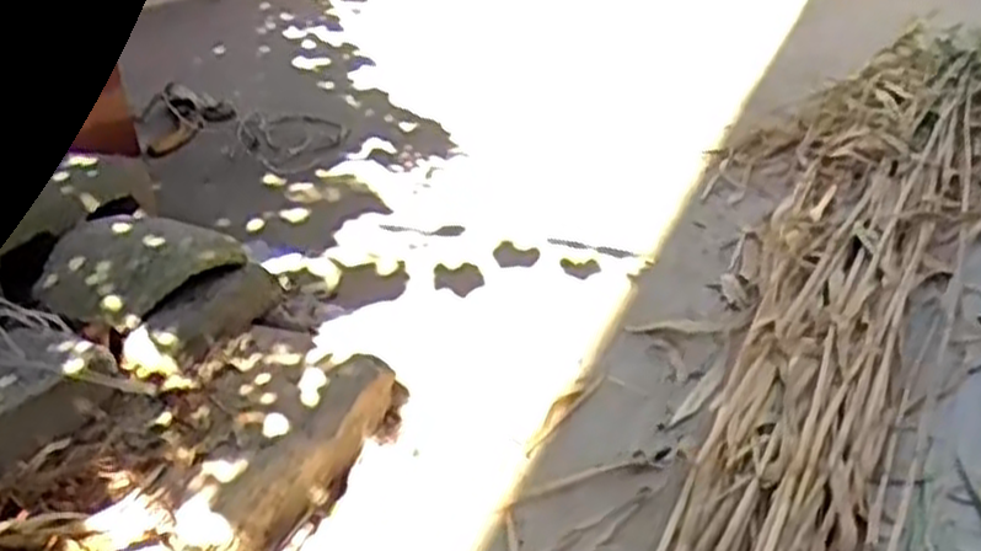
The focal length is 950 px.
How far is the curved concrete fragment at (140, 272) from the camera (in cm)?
152.3
